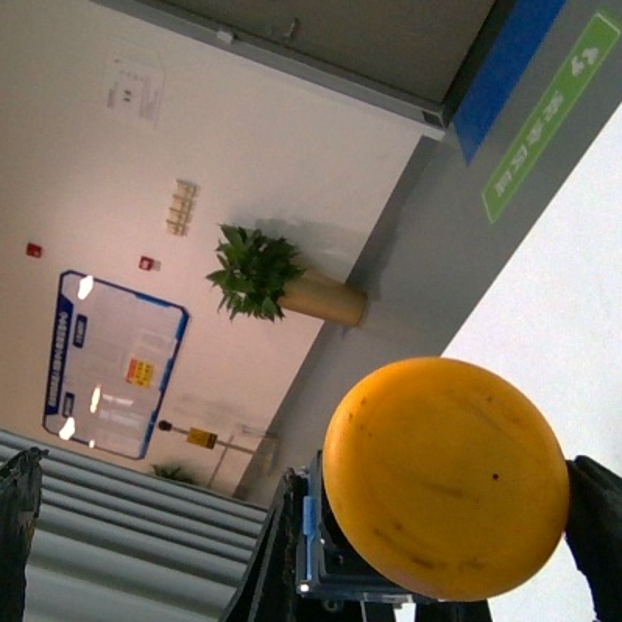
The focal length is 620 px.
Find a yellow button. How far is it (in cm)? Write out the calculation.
Position in the image: (449, 479)
Edge pixels: (323, 479), (568, 479)
Apparent size = 568 - 323 = 245 px
Physical size: about 3.6 cm
Depth = focal length * physical size / apparent size = 620 * 3.6 / 245 = 9.1 cm
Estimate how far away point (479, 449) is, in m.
0.090
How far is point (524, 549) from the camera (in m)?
0.087
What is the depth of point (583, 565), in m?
0.093
